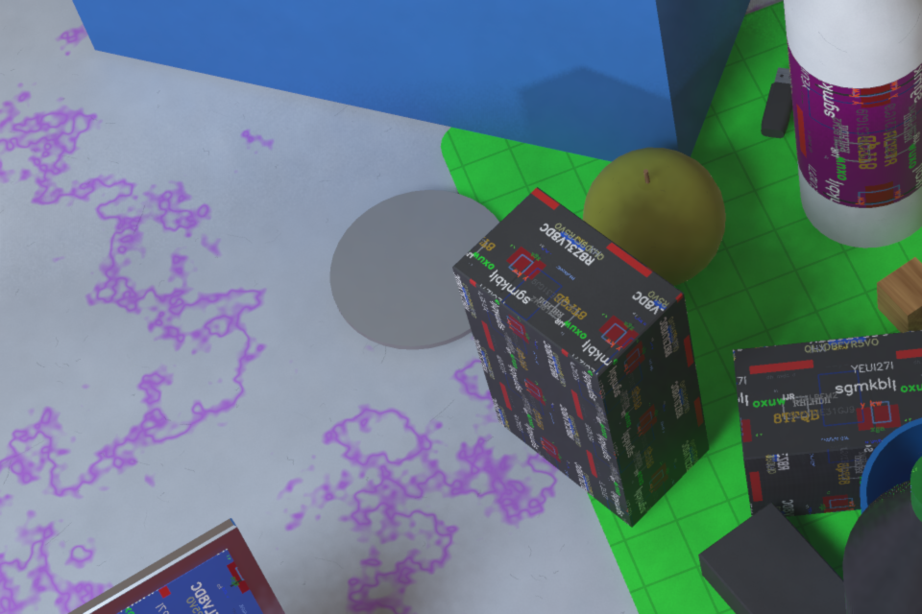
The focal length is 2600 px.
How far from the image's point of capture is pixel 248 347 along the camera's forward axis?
147.2 centimetres

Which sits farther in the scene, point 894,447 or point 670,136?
point 670,136

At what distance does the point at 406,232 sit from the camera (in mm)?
1488

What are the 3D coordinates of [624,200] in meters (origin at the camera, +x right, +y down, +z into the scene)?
(0.088, -0.057, 1.396)

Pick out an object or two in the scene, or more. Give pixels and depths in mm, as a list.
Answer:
- coaster (408, 268): 1475 mm
- plug (778, 106): 1486 mm

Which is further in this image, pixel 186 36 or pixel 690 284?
pixel 186 36

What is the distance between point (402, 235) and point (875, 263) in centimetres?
26.8

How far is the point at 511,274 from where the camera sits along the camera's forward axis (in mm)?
1274

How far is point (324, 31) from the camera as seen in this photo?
148.6 centimetres

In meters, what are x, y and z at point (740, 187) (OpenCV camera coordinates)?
(0.158, -0.068, 1.472)

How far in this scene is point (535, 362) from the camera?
1291 mm

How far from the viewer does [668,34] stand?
4.543 feet

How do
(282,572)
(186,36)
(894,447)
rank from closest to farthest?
(894,447) < (282,572) < (186,36)

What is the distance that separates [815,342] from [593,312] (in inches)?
5.61

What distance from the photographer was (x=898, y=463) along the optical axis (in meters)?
1.293

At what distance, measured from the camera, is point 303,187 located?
1524mm

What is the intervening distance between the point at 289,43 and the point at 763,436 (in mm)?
389

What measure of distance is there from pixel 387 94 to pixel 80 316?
220 millimetres
